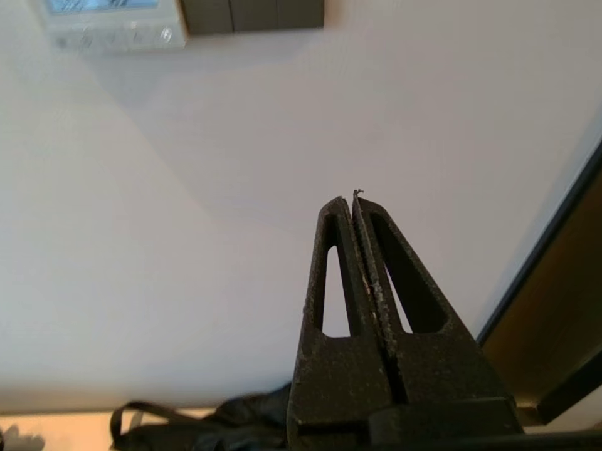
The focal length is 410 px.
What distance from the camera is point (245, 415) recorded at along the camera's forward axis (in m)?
0.715

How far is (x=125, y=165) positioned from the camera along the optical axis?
1.114 feet

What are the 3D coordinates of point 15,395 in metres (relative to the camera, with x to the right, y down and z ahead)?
(-0.506, 0.302, 0.697)

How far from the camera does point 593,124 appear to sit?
1.060ft

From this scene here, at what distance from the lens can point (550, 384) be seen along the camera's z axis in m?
0.760

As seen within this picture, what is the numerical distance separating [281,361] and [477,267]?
324mm

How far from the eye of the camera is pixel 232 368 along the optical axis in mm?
632

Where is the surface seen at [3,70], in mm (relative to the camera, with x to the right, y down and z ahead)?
(-208, -109, 277)

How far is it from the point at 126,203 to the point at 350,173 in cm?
20.8

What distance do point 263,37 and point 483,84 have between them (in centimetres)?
16.1

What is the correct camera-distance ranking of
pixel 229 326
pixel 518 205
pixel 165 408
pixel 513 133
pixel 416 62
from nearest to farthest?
1. pixel 416 62
2. pixel 513 133
3. pixel 518 205
4. pixel 229 326
5. pixel 165 408

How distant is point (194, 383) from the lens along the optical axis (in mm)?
676

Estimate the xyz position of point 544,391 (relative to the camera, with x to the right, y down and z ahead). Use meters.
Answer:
(0.480, 0.327, 0.789)

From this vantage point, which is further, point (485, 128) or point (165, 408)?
point (165, 408)

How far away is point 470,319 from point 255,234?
31.9 cm

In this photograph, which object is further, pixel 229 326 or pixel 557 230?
pixel 229 326

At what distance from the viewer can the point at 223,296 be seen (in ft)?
1.598

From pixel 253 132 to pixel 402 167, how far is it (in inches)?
5.14

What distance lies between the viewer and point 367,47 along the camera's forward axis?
274 millimetres

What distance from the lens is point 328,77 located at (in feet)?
0.946

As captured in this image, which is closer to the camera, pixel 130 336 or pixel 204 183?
pixel 204 183

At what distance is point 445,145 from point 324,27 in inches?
5.52

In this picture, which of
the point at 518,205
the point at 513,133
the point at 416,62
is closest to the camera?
the point at 416,62
